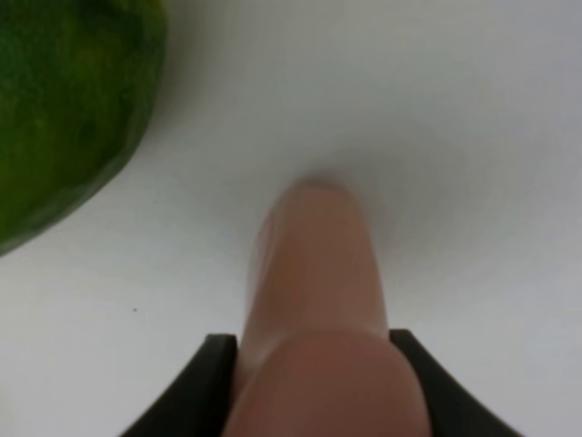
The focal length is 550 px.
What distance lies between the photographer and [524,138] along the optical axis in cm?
14.7

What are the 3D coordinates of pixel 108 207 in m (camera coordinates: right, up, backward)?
(-0.050, 0.003, -0.152)

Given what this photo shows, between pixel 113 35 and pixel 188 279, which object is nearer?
pixel 113 35

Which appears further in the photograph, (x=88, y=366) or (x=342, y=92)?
(x=88, y=366)

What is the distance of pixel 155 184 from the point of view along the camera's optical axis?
150mm

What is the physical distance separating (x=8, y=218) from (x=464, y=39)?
4.33 inches

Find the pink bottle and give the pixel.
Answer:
(314, 301)

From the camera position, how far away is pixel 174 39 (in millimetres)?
137

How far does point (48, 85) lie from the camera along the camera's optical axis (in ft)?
0.299

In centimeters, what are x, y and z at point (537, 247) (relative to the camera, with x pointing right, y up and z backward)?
(6.9, -0.8, -15.8)

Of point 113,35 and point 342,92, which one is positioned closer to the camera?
point 113,35

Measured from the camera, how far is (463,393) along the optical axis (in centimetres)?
9.0

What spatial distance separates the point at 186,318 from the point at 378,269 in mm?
58

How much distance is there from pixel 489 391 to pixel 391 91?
0.324 feet

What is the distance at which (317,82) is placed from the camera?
0.464 ft

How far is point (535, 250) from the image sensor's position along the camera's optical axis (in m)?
0.158

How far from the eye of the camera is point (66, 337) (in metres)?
0.165

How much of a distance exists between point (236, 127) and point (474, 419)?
9.2cm

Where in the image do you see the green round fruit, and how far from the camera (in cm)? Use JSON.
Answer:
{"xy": [64, 109], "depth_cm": 9.3}
